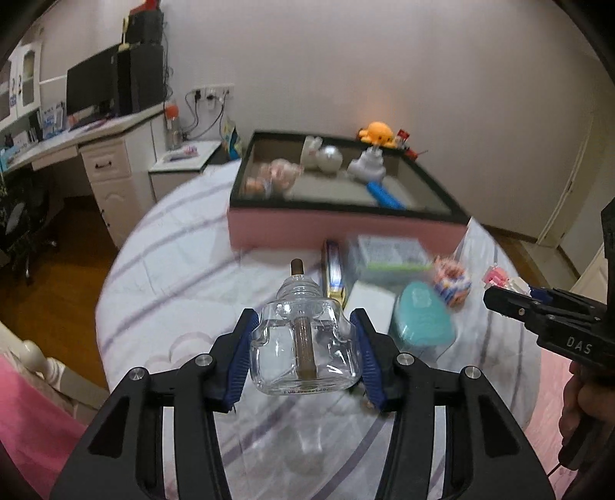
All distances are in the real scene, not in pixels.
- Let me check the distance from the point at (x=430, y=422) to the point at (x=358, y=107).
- about 1434 mm
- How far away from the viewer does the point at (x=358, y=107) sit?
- about 1145 mm
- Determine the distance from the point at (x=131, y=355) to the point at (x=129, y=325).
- about 27 mm
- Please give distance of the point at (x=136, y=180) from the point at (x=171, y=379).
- about 1135 mm
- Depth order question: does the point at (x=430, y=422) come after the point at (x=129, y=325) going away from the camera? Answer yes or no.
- no
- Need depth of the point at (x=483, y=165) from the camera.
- about 1347 mm
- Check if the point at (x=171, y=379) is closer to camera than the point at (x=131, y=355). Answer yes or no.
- yes
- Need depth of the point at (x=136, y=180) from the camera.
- about 860 mm
